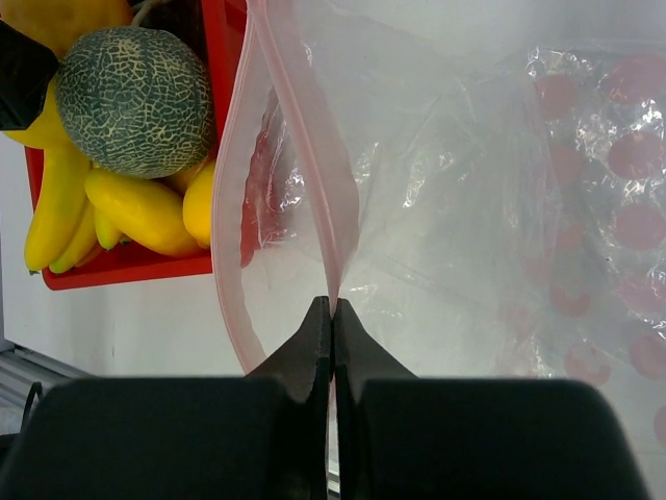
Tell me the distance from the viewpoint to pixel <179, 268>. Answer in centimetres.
35.0 centimetres
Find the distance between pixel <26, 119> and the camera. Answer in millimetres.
249 millimetres
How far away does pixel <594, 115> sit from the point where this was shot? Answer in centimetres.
26.4 centimetres
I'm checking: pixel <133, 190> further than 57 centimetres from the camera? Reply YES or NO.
NO
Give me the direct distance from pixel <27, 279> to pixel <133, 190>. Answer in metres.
0.398 metres
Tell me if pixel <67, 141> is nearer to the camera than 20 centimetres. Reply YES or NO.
NO
